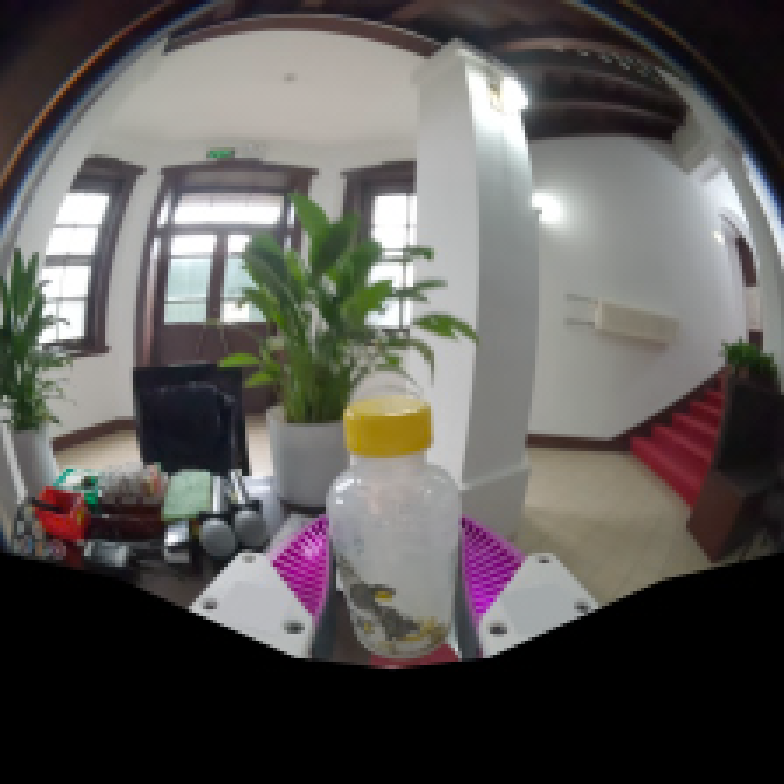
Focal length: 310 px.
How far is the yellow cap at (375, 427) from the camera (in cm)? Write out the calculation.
Actual span ≈ 3.0 cm
Endpoints: (344, 427), (432, 427)
Span in the image = 432 - 344 = 88 px
Distance = focal length × actual span / span in the image = 310 × 3.0 / 88 = 10.6 cm
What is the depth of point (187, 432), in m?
0.771
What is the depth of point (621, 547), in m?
1.127
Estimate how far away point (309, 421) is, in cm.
52.8
